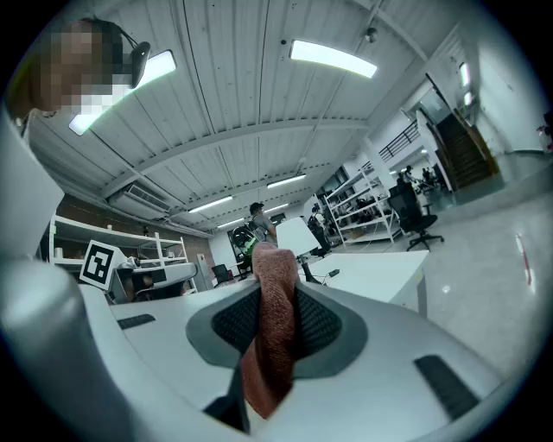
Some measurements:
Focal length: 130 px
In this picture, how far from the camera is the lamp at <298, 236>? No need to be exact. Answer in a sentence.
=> I'd estimate 2 ft.
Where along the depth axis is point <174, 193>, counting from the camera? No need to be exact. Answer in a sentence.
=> It's roughly 9 ft from the lens.
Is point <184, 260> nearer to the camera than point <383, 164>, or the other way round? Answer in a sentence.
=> Point <383, 164> sits closer.
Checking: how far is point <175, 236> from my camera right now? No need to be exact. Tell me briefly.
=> 12 ft.
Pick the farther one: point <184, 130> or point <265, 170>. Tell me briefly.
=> Point <265, 170>.
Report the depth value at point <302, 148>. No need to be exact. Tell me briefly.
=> Somewhere near 10 ft.
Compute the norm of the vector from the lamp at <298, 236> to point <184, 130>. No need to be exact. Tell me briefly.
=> approx 7 ft
